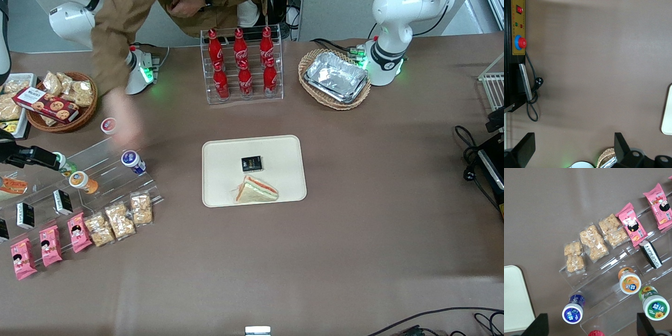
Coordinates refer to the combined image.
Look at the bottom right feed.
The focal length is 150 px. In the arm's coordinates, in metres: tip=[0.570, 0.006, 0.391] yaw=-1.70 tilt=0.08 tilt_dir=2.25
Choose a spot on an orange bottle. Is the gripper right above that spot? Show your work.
Orange bottle: pixel (629, 281)
Where the gripper would land: (607, 256)
Gap right in the picture ≈ 0.062 m
Gap up in the picture ≈ -0.039 m
Picture right, in the arm's axes = (cos(yaw), sin(yaw)) = (cos(-1.70), sin(-1.70)) = (-0.129, -0.992)
Picture up, in the arm's axes = (-sin(yaw), cos(yaw)) = (0.992, -0.129)
Move = gap right × picture right + gap up × picture up = 0.062 × (-0.129, -0.992) + (-0.039) × (0.992, -0.129) = (-0.047, -0.056) m
Goal = tip + move = (0.570, 0.006) + (-0.047, -0.056) = (0.523, -0.050) m
Length of the move = √((-0.047)² + (-0.056)²) = 0.073 m
Lined up (within 0.02 m)? 0.073 ≥ 0.02, so no
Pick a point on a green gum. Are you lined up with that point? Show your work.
Green gum: pixel (654, 303)
Where the gripper would land: (607, 256)
Gap right in the picture ≈ 0.111 m
Gap up in the picture ≈ -0.071 m
Picture right, in the arm's axes = (cos(yaw), sin(yaw)) = (cos(-1.70), sin(-1.70)) = (-0.129, -0.992)
Picture up, in the arm's axes = (-sin(yaw), cos(yaw)) = (0.992, -0.129)
Move = gap right × picture right + gap up × picture up = 0.111 × (-0.129, -0.992) + (-0.071) × (0.992, -0.129) = (-0.085, -0.101) m
Goal = tip + move = (0.570, 0.006) + (-0.085, -0.101) = (0.485, -0.095) m
Length of the move = √((-0.085)² + (-0.101)²) = 0.132 m
Lined up (within 0.02 m)? 0.132 ≥ 0.02, so no
